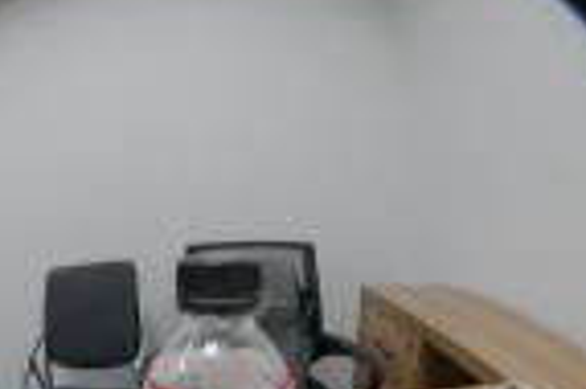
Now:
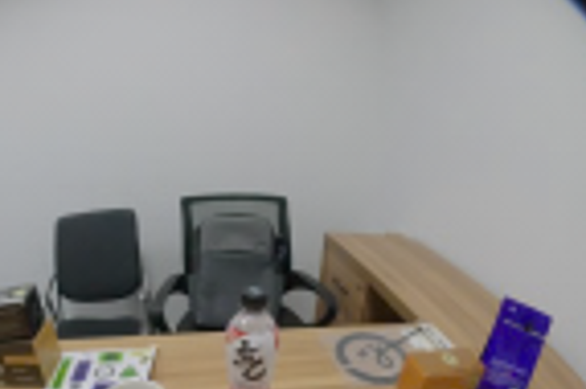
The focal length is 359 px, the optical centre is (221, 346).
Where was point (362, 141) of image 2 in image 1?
[396, 181]
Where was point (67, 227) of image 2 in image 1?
[57, 280]
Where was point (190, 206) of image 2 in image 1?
[196, 254]
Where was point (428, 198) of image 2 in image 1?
[476, 237]
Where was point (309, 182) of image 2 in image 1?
[339, 231]
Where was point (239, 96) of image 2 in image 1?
[255, 132]
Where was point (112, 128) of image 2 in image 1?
[114, 170]
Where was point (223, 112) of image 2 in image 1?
[237, 151]
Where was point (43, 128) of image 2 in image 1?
[40, 169]
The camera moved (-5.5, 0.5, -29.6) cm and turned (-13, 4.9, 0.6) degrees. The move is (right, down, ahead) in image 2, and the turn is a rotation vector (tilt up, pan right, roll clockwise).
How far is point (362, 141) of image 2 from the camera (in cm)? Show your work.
Same point in image 1: (396, 181)
Lens distortion: too large to triangulate
Depth ~ 148.3 cm
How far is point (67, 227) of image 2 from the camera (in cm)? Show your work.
Same point in image 1: (57, 280)
Lens distortion: too large to triangulate
Depth ~ 137.1 cm
